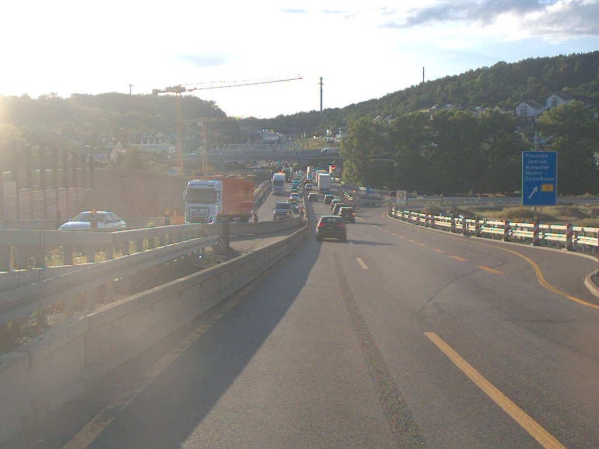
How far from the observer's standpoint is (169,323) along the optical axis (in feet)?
33.2

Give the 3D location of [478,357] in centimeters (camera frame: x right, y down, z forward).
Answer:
(204, 144, 903)

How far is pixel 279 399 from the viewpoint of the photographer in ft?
22.4

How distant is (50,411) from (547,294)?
511 inches

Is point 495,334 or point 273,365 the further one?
point 495,334

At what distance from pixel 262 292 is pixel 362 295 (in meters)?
2.03

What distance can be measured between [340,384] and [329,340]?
2.59 m

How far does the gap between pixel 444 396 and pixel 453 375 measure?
1.06 meters

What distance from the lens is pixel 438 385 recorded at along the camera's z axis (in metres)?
7.42

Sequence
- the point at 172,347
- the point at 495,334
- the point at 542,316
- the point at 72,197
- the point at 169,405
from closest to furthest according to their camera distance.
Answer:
the point at 169,405
the point at 172,347
the point at 495,334
the point at 542,316
the point at 72,197

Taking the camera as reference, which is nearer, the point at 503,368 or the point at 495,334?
the point at 503,368

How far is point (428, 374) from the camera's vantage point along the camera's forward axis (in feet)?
26.2

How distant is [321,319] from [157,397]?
217 inches

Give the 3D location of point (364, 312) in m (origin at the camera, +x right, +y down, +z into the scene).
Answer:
(1.08, 1.39, 13.23)

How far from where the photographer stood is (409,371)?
810cm

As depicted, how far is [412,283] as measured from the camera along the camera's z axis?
61.8 ft

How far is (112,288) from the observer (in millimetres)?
14612

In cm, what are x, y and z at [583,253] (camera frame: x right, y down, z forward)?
(1252, 123, 3469)

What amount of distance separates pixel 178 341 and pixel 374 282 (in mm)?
9403

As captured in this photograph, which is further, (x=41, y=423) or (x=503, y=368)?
(x=503, y=368)

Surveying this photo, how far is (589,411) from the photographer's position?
6482 mm

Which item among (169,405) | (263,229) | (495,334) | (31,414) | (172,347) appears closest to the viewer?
(31,414)

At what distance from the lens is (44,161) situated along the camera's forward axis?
205ft
